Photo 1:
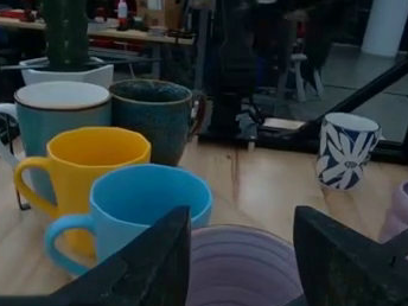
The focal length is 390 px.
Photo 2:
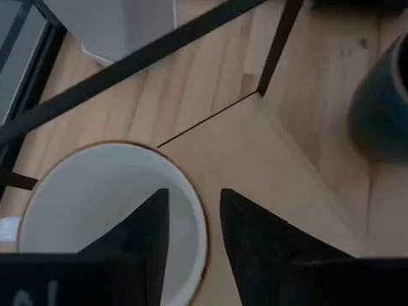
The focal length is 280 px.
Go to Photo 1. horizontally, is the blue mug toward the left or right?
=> Left.
